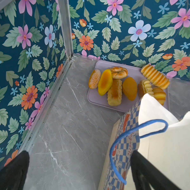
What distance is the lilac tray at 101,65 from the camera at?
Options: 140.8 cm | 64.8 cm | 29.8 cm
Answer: 64.8 cm
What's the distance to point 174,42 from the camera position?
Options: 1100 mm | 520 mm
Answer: 520 mm
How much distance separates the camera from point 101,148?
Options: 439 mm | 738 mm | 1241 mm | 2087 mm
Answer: 439 mm
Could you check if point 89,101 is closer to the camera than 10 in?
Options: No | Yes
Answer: No
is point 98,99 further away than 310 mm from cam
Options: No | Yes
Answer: Yes
